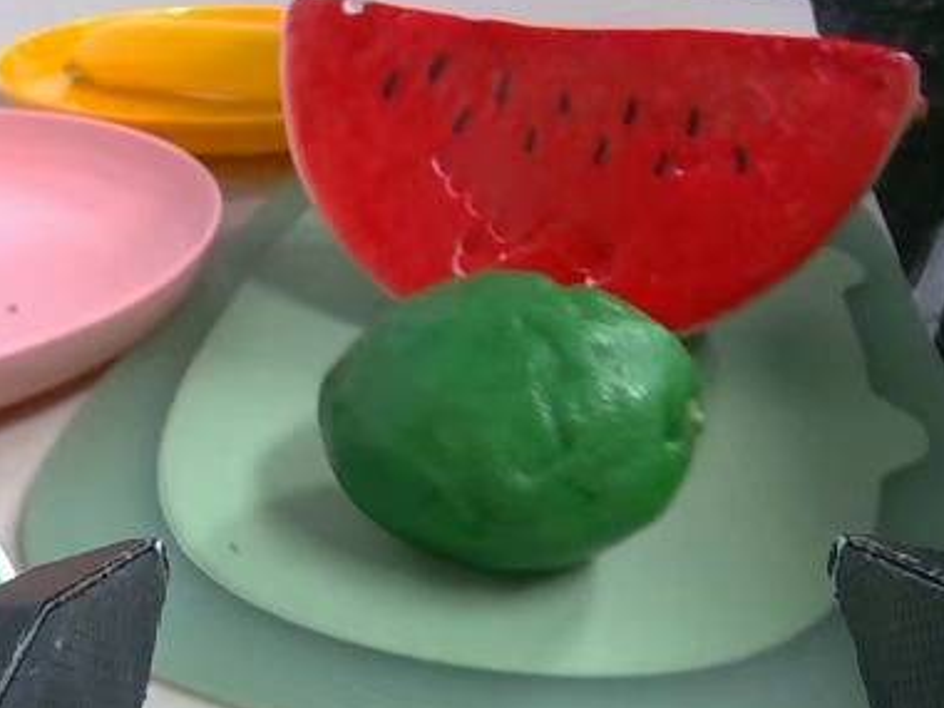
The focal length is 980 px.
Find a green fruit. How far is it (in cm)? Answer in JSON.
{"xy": [508, 421], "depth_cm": 15.7}
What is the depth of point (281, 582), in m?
0.186
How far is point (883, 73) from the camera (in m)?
0.217
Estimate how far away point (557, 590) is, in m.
0.186
